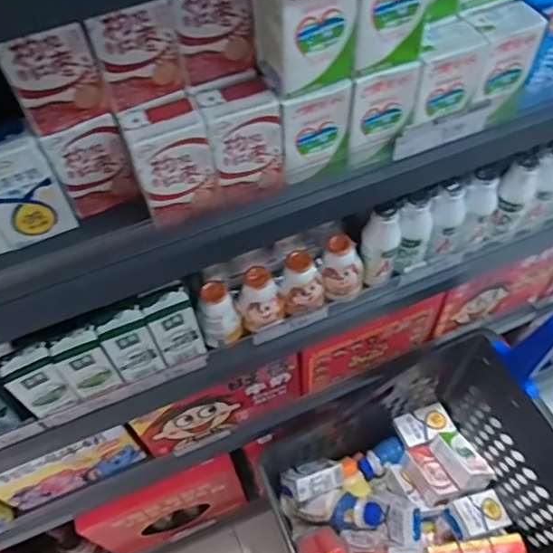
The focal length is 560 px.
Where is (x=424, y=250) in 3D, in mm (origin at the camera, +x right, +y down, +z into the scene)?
(200, -36, 765)

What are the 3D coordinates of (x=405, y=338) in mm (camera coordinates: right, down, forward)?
(224, 107, 985)

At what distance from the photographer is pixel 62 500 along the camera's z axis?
94.0 centimetres

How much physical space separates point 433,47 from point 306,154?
0.14 metres

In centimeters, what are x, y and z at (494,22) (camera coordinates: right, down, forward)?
(19.7, -23.0, 50.9)

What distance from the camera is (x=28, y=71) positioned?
41.2cm

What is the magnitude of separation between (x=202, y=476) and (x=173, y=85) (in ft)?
2.56

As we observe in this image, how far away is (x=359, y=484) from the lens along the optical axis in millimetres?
1073

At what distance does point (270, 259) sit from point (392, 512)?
56.3 cm

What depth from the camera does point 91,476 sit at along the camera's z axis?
936 mm

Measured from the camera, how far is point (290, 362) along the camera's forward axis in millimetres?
862

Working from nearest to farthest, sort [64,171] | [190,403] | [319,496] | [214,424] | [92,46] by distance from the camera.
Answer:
[92,46] < [64,171] < [190,403] < [214,424] < [319,496]

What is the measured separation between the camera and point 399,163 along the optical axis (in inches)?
22.53

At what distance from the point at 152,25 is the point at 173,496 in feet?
2.83

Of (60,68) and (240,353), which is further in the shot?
(240,353)

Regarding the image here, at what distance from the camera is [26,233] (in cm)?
51.8

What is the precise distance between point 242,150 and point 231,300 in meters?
0.25

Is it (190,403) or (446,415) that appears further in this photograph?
(446,415)

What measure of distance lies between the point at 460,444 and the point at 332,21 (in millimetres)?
879

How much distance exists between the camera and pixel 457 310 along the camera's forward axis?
0.98 m

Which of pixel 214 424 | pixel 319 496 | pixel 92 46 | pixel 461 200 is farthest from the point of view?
pixel 319 496

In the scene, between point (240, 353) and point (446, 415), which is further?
point (446, 415)

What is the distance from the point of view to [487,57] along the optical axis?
51.3 centimetres
